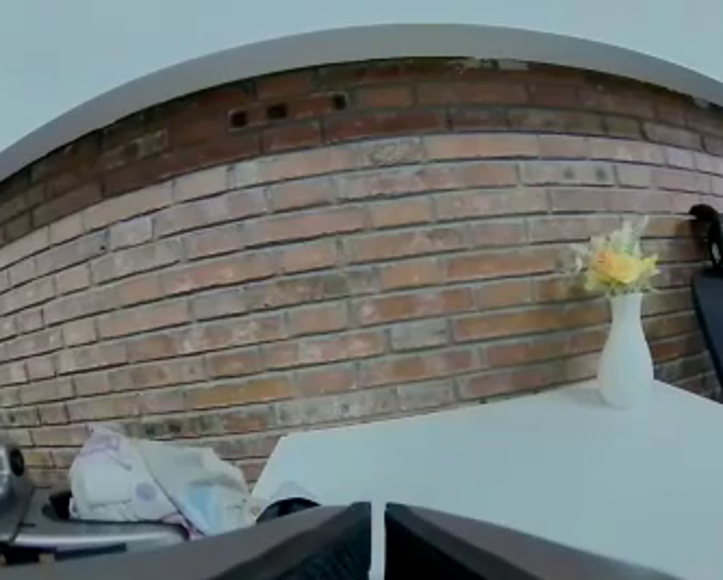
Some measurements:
Input: What is the distance between point [344, 496] and point [550, 211], measured point to point? Use cm.
Output: Looks like 64.6 cm.
Input: How far from the camera would you say point [550, 211] is? Use cm.
Output: Close to 61.7 cm.
Input: Guess how far point [344, 496] is from the lens. Use cm.
Output: It's 38.5 cm away.
Input: depth from camera for point [278, 207]
Use cm.
Output: I'd estimate 61.7 cm.
